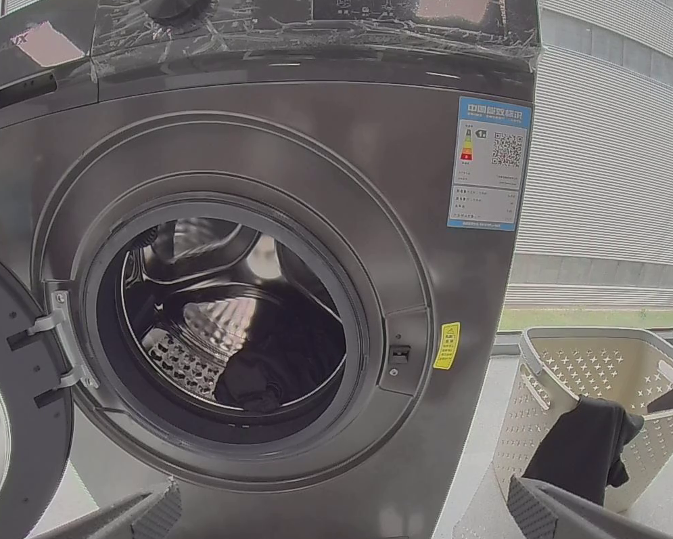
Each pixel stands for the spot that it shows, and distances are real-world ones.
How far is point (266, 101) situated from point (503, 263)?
0.829 ft

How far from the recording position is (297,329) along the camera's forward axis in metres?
0.578

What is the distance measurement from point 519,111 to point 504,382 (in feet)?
3.268

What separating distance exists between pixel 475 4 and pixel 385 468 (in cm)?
50.1

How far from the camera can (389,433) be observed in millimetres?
386

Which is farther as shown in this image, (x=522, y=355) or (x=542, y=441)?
(x=522, y=355)

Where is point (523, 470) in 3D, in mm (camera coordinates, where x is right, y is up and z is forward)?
(364, -379, 559)

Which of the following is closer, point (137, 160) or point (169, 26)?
point (169, 26)

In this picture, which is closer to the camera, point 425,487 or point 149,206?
point 149,206

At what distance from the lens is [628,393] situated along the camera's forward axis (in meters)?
0.659

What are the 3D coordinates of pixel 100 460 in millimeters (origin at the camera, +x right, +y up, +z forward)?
(-356, -277, 415)

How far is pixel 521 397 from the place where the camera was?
59.7 centimetres

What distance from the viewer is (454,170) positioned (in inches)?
11.29

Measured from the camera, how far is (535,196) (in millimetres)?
1095

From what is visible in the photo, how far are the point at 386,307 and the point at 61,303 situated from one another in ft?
1.196

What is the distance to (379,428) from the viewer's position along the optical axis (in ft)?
1.267

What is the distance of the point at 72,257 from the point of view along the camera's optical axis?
1.060 ft
